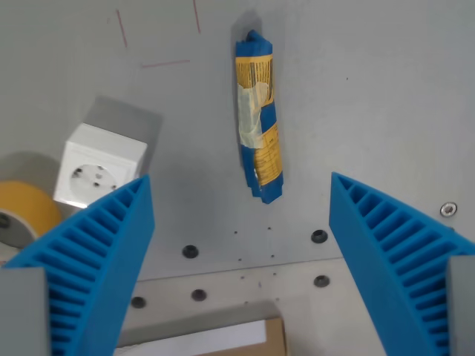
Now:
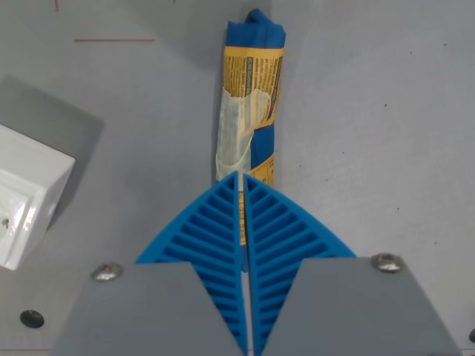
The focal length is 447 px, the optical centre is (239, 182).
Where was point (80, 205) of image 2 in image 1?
[153, 174]
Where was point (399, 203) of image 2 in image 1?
[368, 144]
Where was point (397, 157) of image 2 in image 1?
[361, 113]
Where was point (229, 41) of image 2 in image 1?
[238, 54]
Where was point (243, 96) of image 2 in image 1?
[251, 87]
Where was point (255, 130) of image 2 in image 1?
[262, 108]
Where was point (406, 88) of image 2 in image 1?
[359, 65]
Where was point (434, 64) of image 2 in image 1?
[375, 47]
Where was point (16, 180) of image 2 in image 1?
[118, 159]
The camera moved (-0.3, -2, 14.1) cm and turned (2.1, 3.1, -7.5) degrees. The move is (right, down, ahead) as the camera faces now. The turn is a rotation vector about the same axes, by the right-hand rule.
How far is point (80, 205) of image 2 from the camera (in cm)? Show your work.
Match in image 1: (153, 174)
Lens distortion: small
With the camera's turn undone = (153, 174) rotated by (-2.1, -3.1, 7.5) degrees = (128, 177)
Disparity in x = 128 - 80 = 48 px
Pixels from centre = 128 - 239 = -111 px
Depth = (focal length · move right - pixels from centre · move ahead) / disparity = (447 · (-0.3) - (-111) · 14.1) / 48 = (-134.1 - (-1565.1)) / 48 = 1431 / 48 = 29.8 cm
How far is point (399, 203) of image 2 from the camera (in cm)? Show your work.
Match in image 1: (368, 144)
Lens distortion: small
With the camera's turn undone = (368, 144) rotated by (-2.1, -3.1, 7.5) degrees = (345, 176)
Disparity in x = 345 - 399 = -54 px
Pixels from centre = 345 - 239 = 106 px
Depth = (focal length · move right - pixels from centre · move ahead) / disparity = (447 · (-0.3) - 106 · 14.1) / (-54) = (-134.1 - 1494.6) / (-54) = -1628.7 / (-54) = 30.2 cm
